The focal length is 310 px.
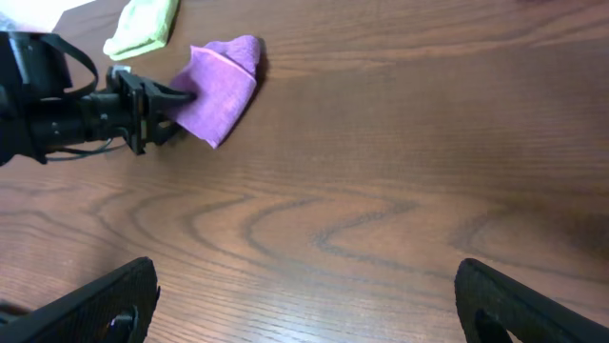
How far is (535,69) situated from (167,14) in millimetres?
618

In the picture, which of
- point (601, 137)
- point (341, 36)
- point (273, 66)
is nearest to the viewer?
point (601, 137)

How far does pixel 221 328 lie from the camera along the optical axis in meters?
0.341

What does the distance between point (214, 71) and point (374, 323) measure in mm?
377

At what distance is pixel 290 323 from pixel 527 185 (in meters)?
0.262

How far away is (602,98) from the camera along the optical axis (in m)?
0.281

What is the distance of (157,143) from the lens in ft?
1.420

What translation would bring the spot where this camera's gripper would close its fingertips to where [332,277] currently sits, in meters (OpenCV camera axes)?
(0.032, 0.075, 0.220)

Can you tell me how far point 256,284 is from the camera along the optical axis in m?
0.344

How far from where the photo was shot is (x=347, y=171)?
0.353 metres

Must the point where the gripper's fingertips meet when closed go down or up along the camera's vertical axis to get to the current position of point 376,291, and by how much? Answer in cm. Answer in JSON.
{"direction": "down", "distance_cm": 8.1}

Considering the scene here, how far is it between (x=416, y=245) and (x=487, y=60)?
219 millimetres

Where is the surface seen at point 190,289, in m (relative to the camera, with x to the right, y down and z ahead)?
(-0.135, 0.145, 0.374)

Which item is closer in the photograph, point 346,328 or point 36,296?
point 346,328

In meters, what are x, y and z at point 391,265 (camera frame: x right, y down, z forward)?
(0.087, 0.092, 0.297)

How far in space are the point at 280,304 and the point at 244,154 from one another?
19.6 centimetres

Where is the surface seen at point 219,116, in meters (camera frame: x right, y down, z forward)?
(-0.115, -0.074, 0.430)

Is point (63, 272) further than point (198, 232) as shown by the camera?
Yes

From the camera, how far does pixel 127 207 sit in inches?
18.54

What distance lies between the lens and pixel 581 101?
0.286 meters

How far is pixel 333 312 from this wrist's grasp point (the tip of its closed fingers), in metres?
0.234

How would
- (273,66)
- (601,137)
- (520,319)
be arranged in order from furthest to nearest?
(273,66), (601,137), (520,319)

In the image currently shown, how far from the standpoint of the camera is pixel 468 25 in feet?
1.188

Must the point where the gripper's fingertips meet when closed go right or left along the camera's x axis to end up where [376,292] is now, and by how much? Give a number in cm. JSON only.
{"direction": "right", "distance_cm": 7.2}

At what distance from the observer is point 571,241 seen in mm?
251

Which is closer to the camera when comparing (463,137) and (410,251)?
(410,251)

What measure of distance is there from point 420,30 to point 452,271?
0.289 metres
